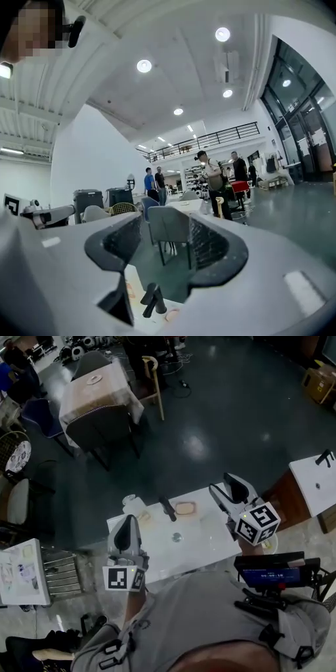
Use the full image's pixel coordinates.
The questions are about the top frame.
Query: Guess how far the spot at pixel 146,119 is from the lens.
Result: Approx. 636.3 cm.
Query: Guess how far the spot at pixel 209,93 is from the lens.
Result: Approx. 459.9 cm.
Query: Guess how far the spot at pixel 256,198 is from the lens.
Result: Approx. 261.7 cm.
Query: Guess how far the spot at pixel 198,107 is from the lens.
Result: Approx. 555.9 cm.
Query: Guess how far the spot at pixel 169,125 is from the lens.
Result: Approx. 665.3 cm.
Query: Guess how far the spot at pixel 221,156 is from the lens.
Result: Approx. 534.2 cm.
